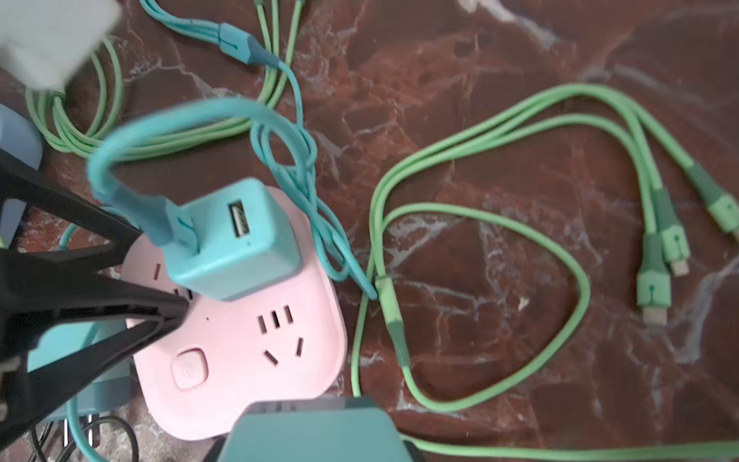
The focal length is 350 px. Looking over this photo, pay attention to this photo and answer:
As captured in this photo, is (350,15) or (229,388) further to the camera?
(350,15)

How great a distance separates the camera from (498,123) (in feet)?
0.661

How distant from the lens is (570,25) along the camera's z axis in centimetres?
21.8

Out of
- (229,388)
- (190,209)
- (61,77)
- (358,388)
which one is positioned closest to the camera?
(61,77)

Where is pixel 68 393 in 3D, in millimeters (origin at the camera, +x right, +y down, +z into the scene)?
(-106, 54, 105)

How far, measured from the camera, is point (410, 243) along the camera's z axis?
19.0 centimetres

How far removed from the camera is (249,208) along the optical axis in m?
0.113

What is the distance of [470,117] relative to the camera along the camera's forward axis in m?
0.206

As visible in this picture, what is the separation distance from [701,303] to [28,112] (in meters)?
0.390

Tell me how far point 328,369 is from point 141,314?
7.9cm

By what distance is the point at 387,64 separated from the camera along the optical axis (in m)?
0.212

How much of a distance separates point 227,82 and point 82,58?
138 mm

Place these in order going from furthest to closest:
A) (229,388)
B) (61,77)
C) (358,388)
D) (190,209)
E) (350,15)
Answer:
(350,15) > (358,388) > (229,388) > (190,209) > (61,77)

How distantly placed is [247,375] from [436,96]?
0.169 metres

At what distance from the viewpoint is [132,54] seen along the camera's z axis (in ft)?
0.694

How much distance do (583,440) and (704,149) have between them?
14.5 centimetres

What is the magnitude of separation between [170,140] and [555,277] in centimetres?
21.8

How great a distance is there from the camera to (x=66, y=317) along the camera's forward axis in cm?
8.8

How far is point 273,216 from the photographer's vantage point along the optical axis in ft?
0.372

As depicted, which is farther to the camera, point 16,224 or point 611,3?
point 611,3

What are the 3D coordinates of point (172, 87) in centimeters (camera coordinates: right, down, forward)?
(-12.4, -8.5, 20.7)

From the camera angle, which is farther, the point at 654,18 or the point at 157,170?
the point at 654,18

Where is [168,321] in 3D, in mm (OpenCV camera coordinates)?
(-86, 36, 136)
